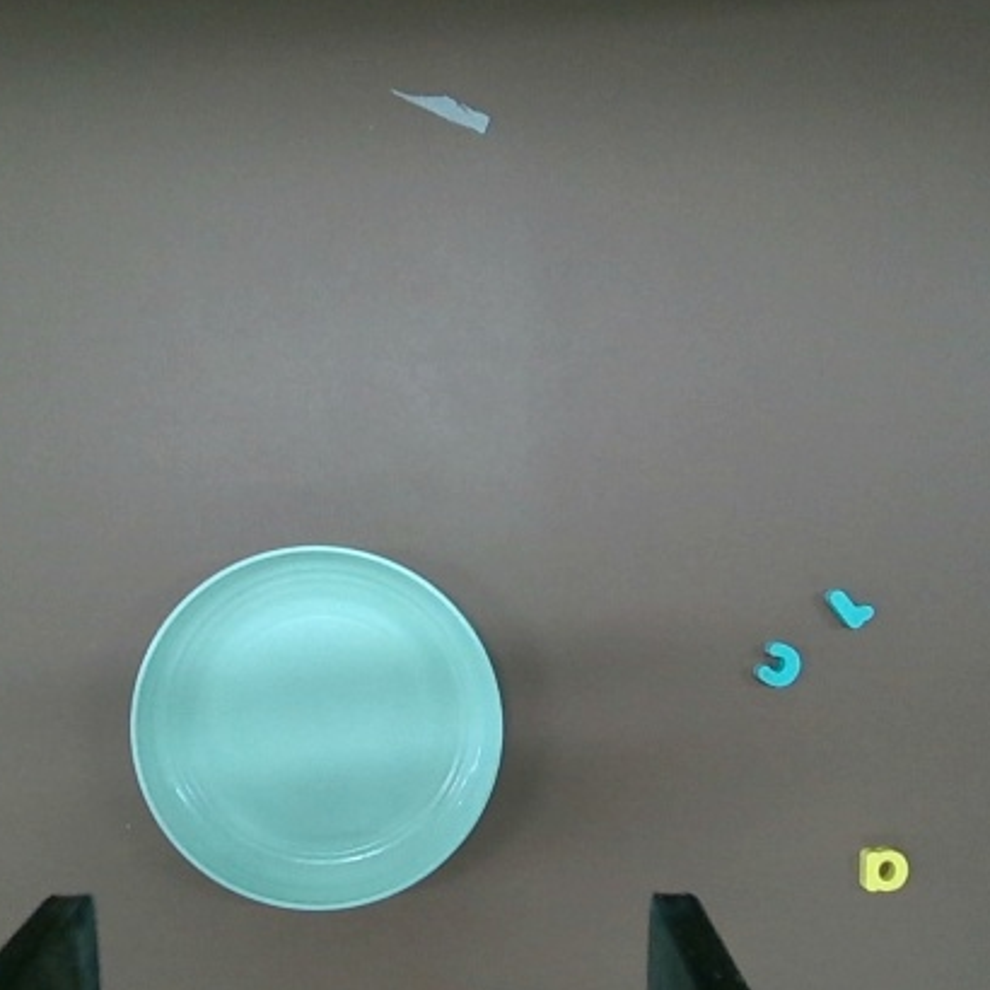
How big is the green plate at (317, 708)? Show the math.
Physical size: about 19.8 cm
Edges: (131, 728), (501, 728)
Apparent size = 501 - 131 = 370 px
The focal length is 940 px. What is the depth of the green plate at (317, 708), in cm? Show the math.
Distance from the camera = focal length * physical size / apparent size = 940 * 19.8 / 370 = 50.3 cm
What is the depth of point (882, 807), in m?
0.54
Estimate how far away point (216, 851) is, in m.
0.51
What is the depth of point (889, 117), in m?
0.52
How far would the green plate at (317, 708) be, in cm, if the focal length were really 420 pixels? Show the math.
Distance from the camera = focal length * physical size / apparent size = 420 * 19.8 / 370 = 22.5 cm
